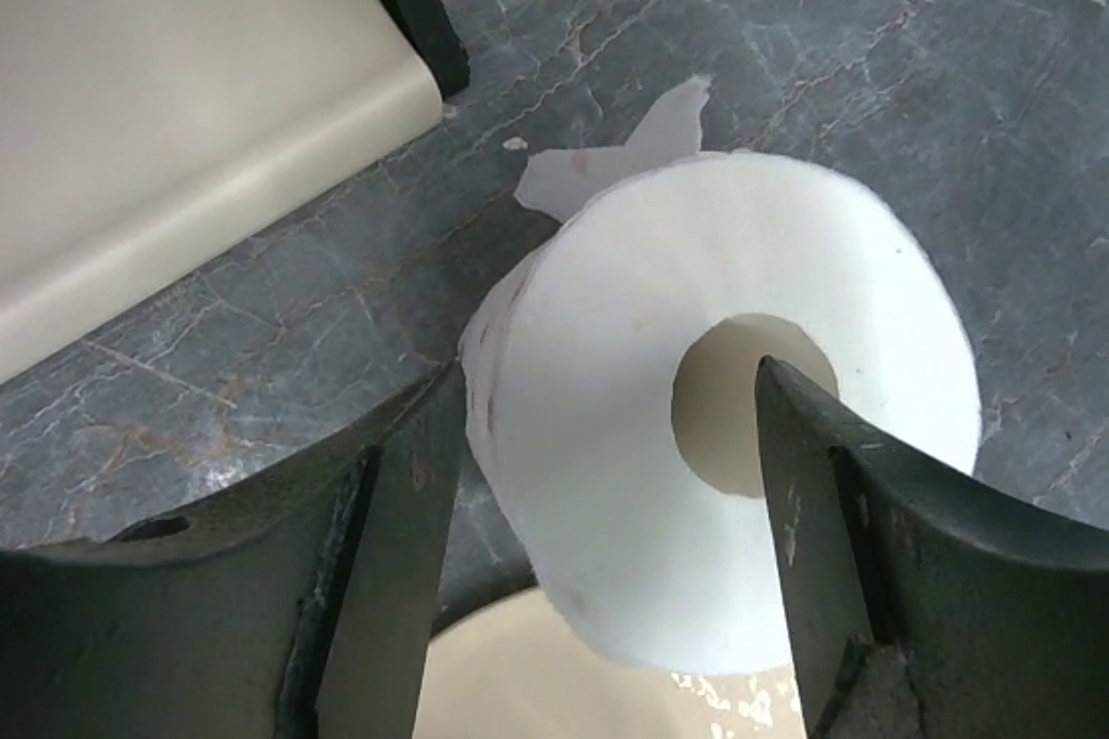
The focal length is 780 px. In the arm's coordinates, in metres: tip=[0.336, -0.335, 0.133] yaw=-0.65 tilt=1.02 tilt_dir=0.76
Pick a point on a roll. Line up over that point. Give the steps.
Roll: pixel (610, 359)
Where the gripper would land: (605, 381)
Gap right in the picture ~ 0.001 m
Gap up in the picture ~ 0.004 m
Picture right, in the arm's axes = (cos(yaw), sin(yaw)) = (cos(-0.65), sin(-0.65)) = (0.796, -0.605)
Picture up, in the arm's axes = (-sin(yaw), cos(yaw)) = (0.605, 0.796)
Move = gap right * picture right + gap up * picture up = 0.001 * (0.796, -0.605) + 0.004 * (0.605, 0.796) = (0.003, 0.003) m
New position = tip + move = (0.336, -0.335) + (0.003, 0.003) = (0.339, -0.332) m
Distance to move = sqrt(0.003**2 + 0.003**2) = 0.004 m
Lined up before the move (within 0.02 m)? 0.004 < 0.02, so yes
